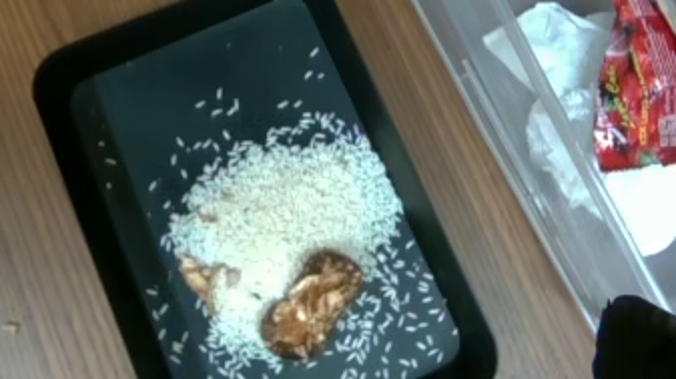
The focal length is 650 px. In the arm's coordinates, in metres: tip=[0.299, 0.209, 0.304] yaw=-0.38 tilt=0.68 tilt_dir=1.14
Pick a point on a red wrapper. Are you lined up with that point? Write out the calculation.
Red wrapper: at (658, 117)
Going straight down, the gripper lands at: (263, 257)
Offset right in the picture: about 0.215 m
Offset up in the picture: about 0.078 m
Picture right, in the arm's axes = (cos(yaw), sin(yaw)) = (cos(-0.38), sin(-0.38)) = (0.929, -0.371)
Picture up, in the arm's axes = (-sin(yaw), cos(yaw)) = (0.371, 0.929)
Move = offset right * picture right + offset up * picture up = 0.215 * (0.929, -0.371) + 0.078 * (0.371, 0.929) = (0.229, -0.007) m
Goal = tip + move = (0.299, 0.209) + (0.229, -0.007) = (0.528, 0.202) m
Distance to move = sqrt(0.229^2 + (-0.007)^2) = 0.229 m
Lined up (within 0.02 m)? 0.229 >= 0.02, so no
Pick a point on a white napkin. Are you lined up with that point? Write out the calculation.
White napkin: at (668, 197)
Going straight down, the gripper lands at: (263, 257)
Offset right in the picture: about 0.240 m
Offset up in the picture: about 0.036 m
Picture right, in the arm's axes = (cos(yaw), sin(yaw)) = (cos(-0.38), sin(-0.38)) = (0.929, -0.371)
Picture up, in the arm's axes = (-sin(yaw), cos(yaw)) = (0.371, 0.929)
Move = offset right * picture right + offset up * picture up = 0.240 * (0.929, -0.371) + 0.036 * (0.371, 0.929) = (0.236, -0.056) m
Goal = tip + move = (0.299, 0.209) + (0.236, -0.056) = (0.535, 0.153) m
Distance to move = sqrt(0.236^2 + (-0.056)^2) = 0.243 m
Lined up (within 0.02 m)? 0.243 >= 0.02, so no
